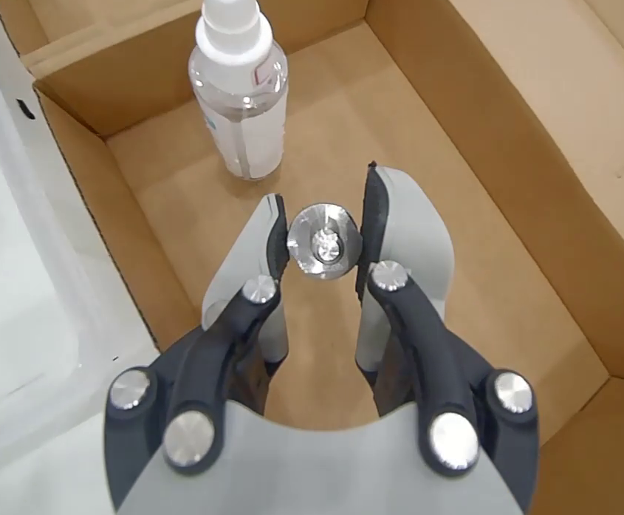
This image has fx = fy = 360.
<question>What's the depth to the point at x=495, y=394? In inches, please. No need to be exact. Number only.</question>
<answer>3</answer>
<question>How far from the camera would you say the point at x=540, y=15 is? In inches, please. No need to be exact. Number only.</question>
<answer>8</answer>
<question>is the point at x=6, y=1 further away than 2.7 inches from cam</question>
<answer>Yep</answer>
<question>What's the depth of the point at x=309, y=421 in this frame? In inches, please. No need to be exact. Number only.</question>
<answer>8</answer>
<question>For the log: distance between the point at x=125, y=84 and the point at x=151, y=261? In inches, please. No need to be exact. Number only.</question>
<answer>4</answer>
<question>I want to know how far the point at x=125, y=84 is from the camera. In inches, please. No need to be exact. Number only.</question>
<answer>7</answer>
